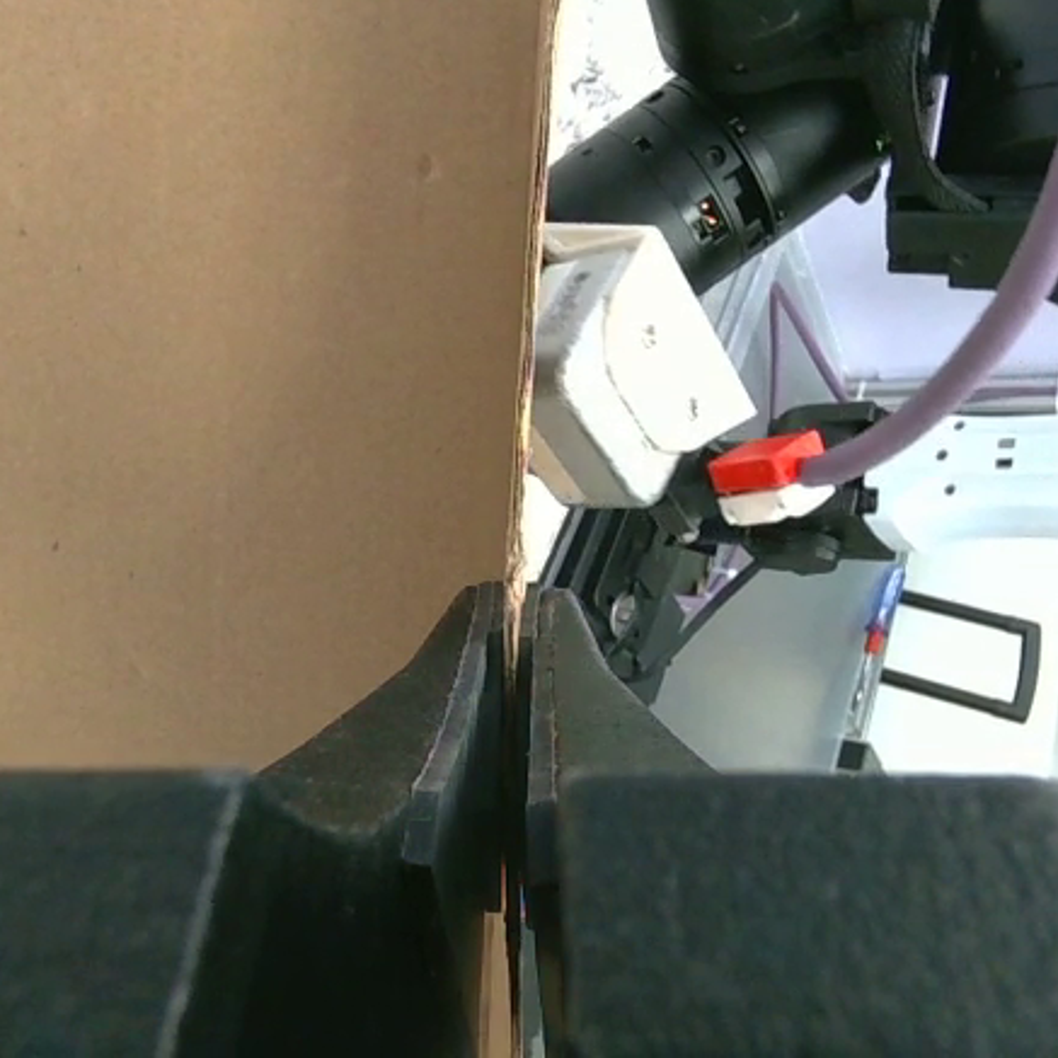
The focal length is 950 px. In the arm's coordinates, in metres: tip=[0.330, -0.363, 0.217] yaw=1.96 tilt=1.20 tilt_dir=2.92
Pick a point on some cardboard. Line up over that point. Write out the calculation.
Cardboard: at (158, 187)
Where the gripper would land: (369, 595)
Gap right in the picture: about -0.021 m
Gap up in the picture: about 0.072 m
Picture right, in the arm's axes = (cos(yaw), sin(yaw)) = (cos(1.96), sin(1.96)) = (-0.379, 0.925)
Picture up, in the arm's axes = (-sin(yaw), cos(yaw)) = (-0.925, -0.379)
Move = gap right * picture right + gap up * picture up = -0.021 * (-0.379, 0.925) + 0.072 * (-0.925, -0.379) = (-0.059, -0.047) m
Goal = tip + move = (0.330, -0.363) + (-0.059, -0.047) = (0.271, -0.410) m
Distance to move = sqrt((-0.059)^2 + (-0.047)^2) = 0.075 m
Already lined up (within 0.02 m)? 0.075 >= 0.02, so no
